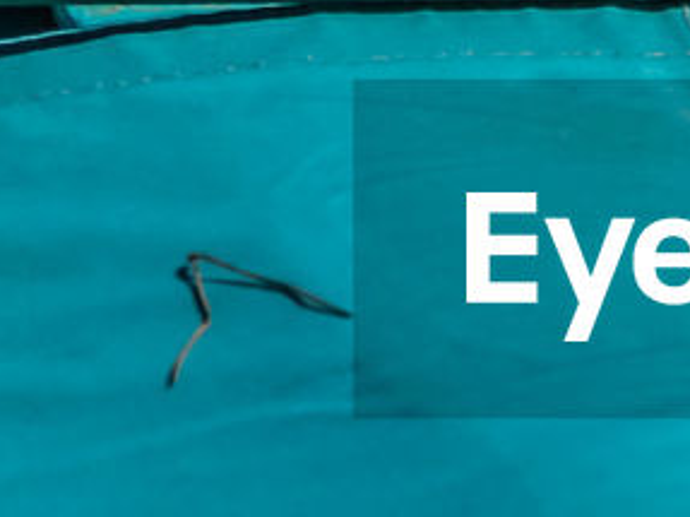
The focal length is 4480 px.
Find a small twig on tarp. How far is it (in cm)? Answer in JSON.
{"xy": [239, 282], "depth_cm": 157.3}
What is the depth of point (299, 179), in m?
1.634
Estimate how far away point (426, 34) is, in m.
1.767
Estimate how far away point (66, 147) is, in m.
1.669
